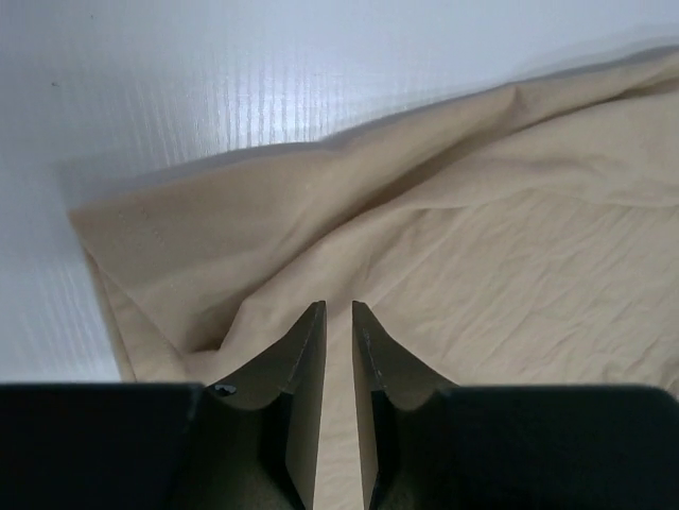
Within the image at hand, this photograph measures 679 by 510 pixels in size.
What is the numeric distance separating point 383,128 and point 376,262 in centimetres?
6.2

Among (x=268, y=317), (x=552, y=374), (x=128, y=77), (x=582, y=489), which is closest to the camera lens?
(x=582, y=489)

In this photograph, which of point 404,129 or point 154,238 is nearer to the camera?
point 154,238

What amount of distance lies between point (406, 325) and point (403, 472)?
0.19 metres

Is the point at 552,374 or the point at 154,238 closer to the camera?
the point at 154,238

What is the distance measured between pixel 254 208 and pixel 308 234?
2.7 cm

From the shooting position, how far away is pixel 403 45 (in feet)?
0.58

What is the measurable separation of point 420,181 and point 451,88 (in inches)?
1.76

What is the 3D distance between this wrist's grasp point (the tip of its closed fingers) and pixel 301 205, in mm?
50

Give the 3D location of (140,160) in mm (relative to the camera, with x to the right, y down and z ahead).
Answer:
(-74, -37, 152)

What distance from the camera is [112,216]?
0.15 m

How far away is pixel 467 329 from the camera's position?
0.26 m

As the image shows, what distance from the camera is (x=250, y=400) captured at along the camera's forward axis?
0.07m

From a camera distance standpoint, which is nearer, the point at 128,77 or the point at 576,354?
the point at 128,77

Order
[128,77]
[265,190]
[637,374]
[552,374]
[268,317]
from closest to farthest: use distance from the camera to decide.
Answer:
[128,77] → [265,190] → [268,317] → [552,374] → [637,374]

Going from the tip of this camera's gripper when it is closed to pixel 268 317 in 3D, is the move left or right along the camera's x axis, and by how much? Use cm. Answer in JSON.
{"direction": "left", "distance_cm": 3.2}

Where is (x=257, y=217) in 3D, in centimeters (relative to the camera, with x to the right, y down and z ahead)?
(-3.5, -1.8, 17.0)

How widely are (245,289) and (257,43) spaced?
9.8 centimetres

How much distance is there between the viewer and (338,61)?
168mm

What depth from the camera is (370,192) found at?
0.624 ft

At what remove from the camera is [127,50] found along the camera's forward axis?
0.14m

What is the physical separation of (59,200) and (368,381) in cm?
13.1

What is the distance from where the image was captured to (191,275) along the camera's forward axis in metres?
0.17

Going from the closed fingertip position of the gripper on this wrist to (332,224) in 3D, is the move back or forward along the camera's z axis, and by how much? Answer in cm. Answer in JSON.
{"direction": "forward", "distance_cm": 3.9}

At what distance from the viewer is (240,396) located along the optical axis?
6.9 centimetres

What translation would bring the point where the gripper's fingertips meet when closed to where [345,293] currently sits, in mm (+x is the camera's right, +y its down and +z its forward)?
(3, -1, 55)

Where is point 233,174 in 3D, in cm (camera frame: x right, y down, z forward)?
(-4.2, -3.4, 16.2)
